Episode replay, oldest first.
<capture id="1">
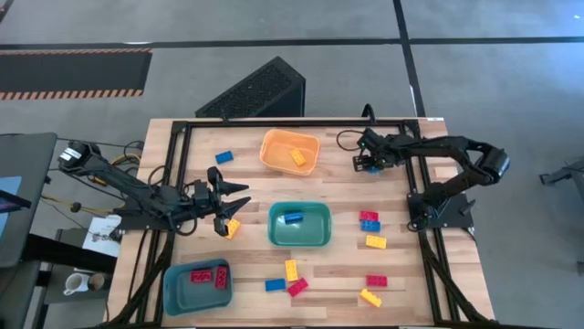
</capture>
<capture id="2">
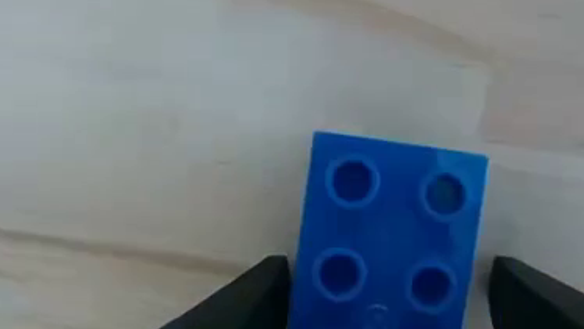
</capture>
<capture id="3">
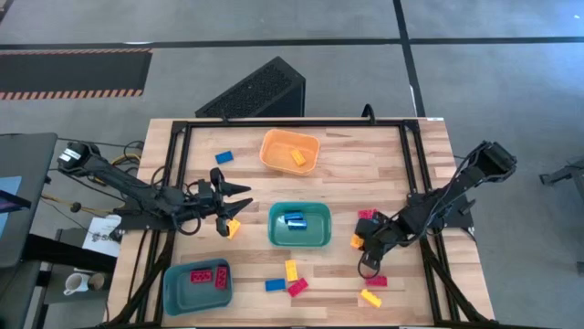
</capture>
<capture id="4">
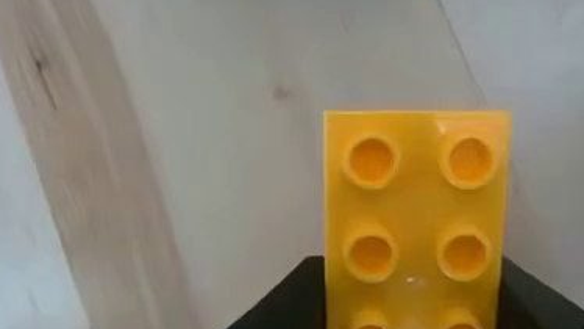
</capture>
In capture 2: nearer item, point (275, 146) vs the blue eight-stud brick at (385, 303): the blue eight-stud brick at (385, 303)
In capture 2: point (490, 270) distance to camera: 10.4 centimeters
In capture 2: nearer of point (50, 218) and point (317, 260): point (317, 260)
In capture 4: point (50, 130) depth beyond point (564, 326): 10.0 centimeters
